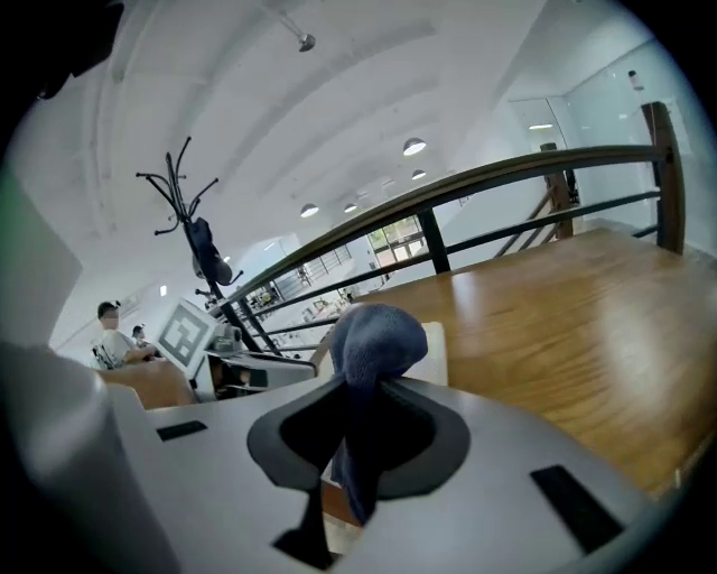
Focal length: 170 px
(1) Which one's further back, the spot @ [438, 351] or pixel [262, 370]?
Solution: spot @ [438, 351]
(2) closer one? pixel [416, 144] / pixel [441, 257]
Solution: pixel [441, 257]
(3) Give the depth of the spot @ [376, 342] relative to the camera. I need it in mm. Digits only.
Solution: 100
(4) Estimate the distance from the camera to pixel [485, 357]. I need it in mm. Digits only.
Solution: 206
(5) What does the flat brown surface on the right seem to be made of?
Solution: It seems to be made of polished wood.
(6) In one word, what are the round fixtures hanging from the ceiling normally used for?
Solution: Lighting
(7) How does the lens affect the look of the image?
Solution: Fisheye distortion with dark corners
